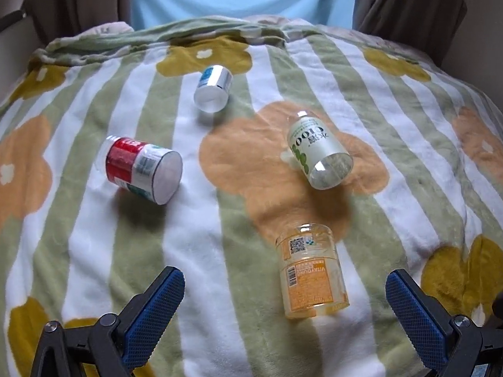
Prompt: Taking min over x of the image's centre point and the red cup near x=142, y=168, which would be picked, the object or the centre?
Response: the object

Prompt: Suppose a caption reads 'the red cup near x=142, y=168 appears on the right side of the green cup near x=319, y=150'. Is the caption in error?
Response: yes

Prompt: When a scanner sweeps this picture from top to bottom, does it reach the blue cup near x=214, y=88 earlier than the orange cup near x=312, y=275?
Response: yes

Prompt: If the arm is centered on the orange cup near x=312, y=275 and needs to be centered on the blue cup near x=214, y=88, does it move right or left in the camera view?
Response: left

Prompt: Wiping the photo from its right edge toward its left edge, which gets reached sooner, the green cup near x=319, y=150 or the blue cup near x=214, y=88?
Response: the green cup

